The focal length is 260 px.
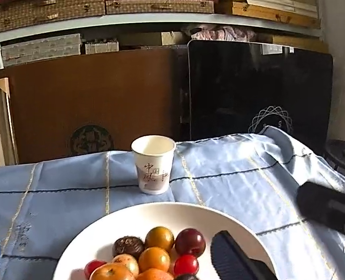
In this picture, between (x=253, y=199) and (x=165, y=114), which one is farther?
(x=165, y=114)

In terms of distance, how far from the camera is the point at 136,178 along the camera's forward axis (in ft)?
1.580

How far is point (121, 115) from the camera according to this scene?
1.238 m

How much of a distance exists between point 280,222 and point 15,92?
118.9 centimetres

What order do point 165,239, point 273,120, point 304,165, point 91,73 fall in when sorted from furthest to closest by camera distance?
point 273,120 → point 91,73 → point 304,165 → point 165,239

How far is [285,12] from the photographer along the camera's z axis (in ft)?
4.076

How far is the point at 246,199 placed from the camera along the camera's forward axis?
0.440 metres

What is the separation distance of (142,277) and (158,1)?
3.871ft

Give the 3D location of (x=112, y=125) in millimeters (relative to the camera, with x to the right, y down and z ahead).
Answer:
(-291, -70, 1242)

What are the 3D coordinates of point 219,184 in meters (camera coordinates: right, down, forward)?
(0.091, 0.080, 0.481)

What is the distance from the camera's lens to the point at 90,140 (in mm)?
1233

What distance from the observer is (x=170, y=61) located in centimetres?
121.7

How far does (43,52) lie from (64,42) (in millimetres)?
113

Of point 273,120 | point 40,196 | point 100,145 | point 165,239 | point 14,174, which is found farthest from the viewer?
point 273,120

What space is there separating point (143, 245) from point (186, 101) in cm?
105.3

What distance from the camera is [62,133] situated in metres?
1.179

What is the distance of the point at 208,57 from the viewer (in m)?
1.162

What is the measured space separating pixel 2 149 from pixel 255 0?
1485 millimetres

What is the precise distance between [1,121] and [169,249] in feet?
3.539

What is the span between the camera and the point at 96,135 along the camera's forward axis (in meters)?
1.235

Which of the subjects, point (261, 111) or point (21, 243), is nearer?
point (21, 243)

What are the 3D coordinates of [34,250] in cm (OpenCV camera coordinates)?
(-18.8, 15.6, 30.1)

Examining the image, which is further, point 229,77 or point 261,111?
point 261,111
